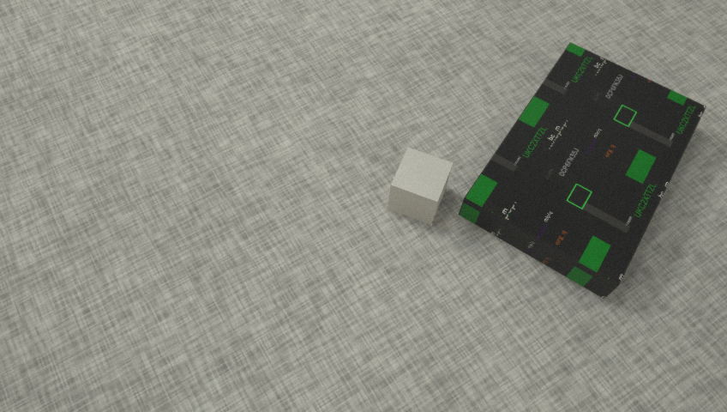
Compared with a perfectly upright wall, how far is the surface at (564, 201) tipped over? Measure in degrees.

90

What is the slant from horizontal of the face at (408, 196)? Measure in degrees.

90

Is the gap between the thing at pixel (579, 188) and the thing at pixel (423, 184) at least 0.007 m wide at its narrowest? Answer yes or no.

Yes.

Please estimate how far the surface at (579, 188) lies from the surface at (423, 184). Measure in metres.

0.079

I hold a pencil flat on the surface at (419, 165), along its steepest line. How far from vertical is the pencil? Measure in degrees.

90

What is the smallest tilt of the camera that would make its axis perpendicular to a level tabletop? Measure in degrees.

29

